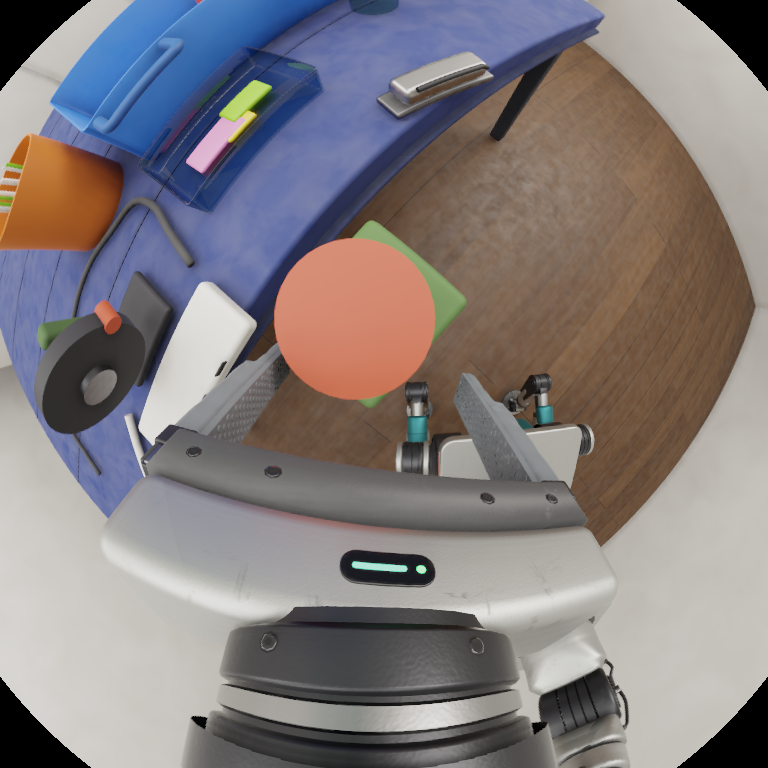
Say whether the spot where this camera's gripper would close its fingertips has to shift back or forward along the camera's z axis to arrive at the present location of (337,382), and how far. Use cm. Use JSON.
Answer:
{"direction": "back", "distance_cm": 5.2}

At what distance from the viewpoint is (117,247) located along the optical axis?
0.929 feet

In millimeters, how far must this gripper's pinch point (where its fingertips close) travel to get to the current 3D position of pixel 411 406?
679

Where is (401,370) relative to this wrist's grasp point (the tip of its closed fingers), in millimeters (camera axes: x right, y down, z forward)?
(15, 1, -55)

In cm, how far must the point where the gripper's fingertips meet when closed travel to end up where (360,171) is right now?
23.6

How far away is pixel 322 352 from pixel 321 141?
11.25 inches

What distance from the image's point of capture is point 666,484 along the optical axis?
114.0 cm

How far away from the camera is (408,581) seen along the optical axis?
4.6 centimetres

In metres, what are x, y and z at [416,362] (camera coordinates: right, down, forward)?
(0.017, -0.011, 0.151)

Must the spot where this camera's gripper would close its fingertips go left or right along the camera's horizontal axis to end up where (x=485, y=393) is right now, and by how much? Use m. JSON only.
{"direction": "right", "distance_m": 0.071}

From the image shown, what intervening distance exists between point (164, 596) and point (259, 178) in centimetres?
38.1

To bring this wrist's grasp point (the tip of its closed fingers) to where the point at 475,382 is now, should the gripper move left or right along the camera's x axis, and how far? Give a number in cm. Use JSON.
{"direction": "right", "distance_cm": 6.9}

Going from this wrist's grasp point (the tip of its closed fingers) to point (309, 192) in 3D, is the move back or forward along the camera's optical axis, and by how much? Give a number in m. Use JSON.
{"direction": "forward", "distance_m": 0.061}

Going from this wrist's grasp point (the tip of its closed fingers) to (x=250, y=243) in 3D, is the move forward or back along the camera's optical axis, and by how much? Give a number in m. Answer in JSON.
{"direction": "forward", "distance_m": 0.077}

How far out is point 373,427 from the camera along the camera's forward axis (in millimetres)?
1134

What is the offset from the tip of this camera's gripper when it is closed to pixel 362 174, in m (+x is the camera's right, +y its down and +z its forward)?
(-0.018, -0.230, 0.063)

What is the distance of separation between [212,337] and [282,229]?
145 mm

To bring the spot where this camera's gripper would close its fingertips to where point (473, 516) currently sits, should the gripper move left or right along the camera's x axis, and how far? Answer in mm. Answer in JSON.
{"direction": "right", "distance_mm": 29}

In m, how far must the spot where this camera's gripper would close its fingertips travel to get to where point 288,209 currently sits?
0.224

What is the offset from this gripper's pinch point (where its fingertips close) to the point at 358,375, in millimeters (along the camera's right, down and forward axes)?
(-7, 4, -54)
